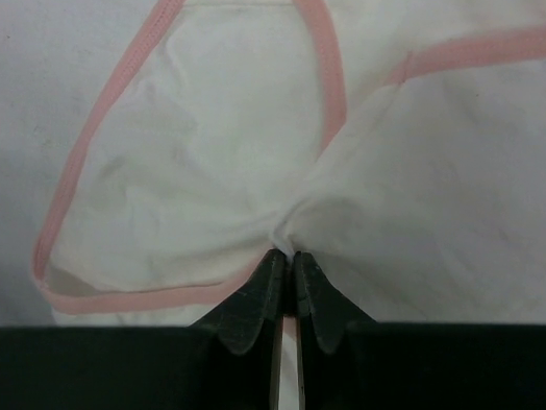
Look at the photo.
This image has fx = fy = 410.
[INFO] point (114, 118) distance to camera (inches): 6
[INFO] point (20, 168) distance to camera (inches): 7
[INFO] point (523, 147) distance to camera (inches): 5
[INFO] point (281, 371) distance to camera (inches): 6
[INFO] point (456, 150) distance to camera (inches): 5
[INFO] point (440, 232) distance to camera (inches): 5
